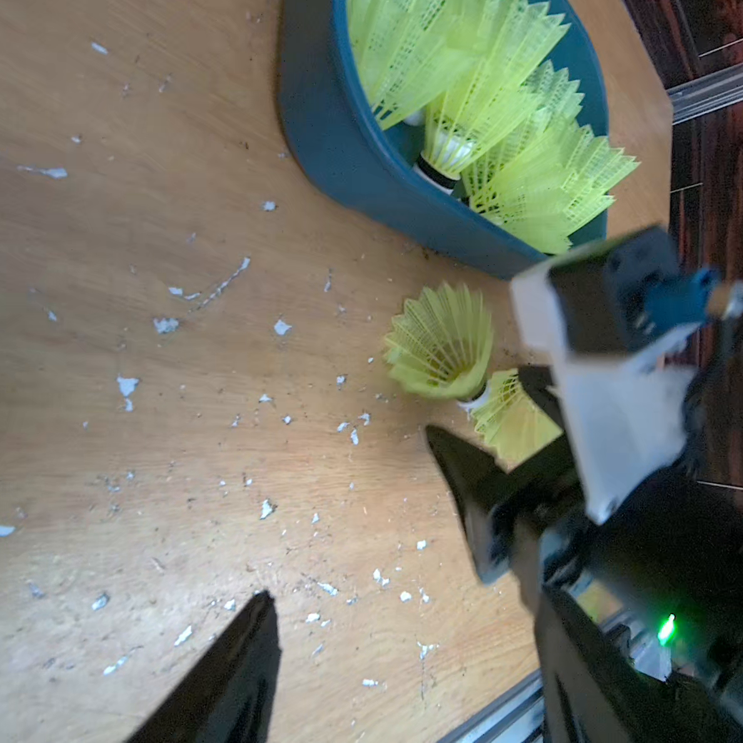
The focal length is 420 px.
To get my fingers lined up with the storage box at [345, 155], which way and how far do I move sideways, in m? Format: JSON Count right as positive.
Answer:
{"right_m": -0.021}
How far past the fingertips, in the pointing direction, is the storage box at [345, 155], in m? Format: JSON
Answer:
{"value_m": 0.130}
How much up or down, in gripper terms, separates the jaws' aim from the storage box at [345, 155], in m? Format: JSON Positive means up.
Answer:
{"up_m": 0.084}
